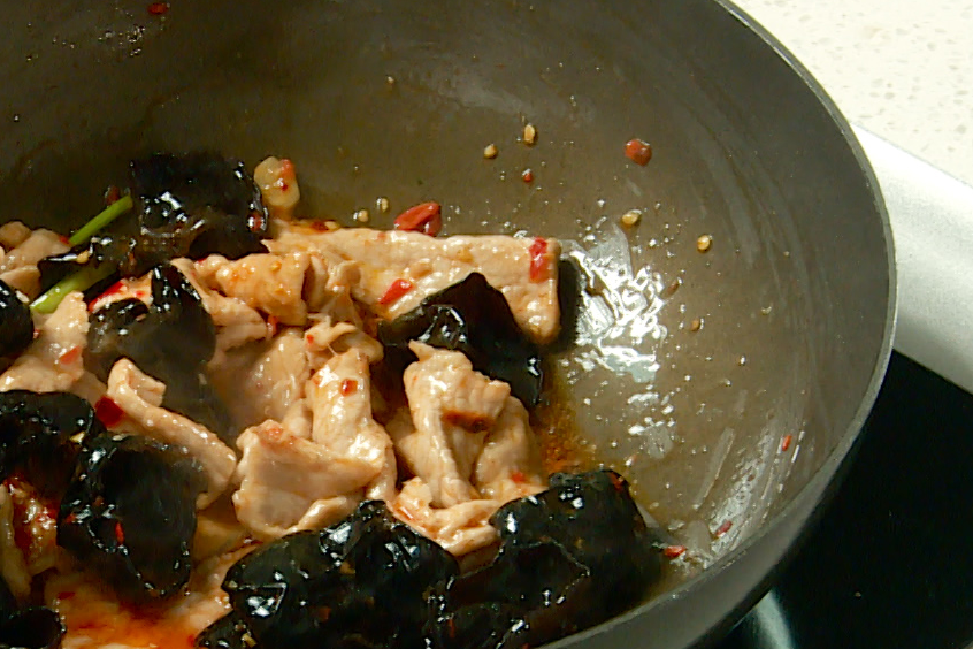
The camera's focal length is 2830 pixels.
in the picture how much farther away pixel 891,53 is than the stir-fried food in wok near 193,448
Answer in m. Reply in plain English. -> Depth difference is 0.143 m.
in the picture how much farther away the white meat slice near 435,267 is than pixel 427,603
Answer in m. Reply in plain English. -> Depth difference is 0.152 m.
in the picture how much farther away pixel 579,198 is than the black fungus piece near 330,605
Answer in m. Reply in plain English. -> Depth difference is 0.173 m.
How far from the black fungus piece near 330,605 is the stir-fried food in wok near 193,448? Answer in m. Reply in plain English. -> They're about 0.101 m apart.
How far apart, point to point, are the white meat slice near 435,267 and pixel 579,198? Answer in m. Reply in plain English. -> Best guess: 0.047 m.
